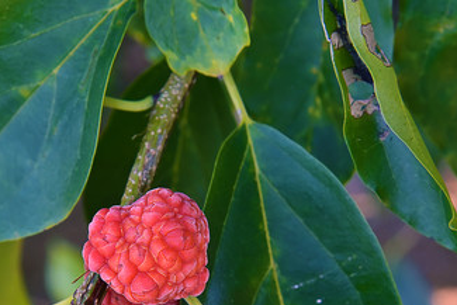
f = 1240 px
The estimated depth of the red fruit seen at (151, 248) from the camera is 260 millimetres.
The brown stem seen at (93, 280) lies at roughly 263 millimetres from the camera.
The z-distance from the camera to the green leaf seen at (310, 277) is 271 millimetres.
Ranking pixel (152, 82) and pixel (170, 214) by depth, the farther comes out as pixel (152, 82).
